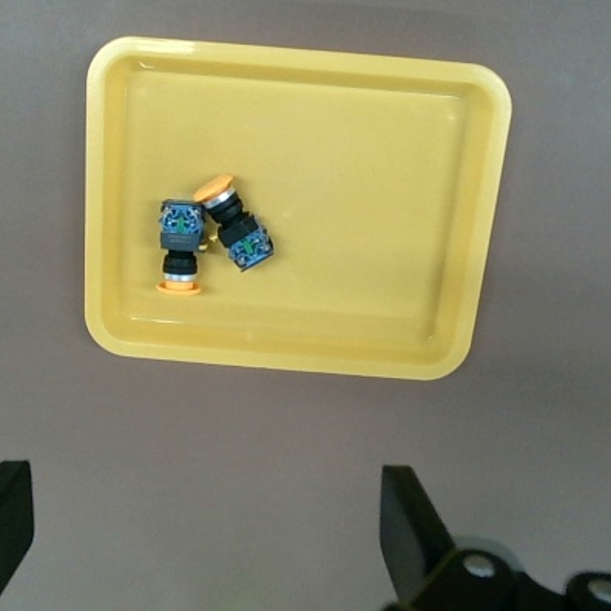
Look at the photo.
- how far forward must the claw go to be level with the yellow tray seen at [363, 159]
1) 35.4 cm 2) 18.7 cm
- 1
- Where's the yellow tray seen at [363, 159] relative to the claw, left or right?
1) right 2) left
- 1
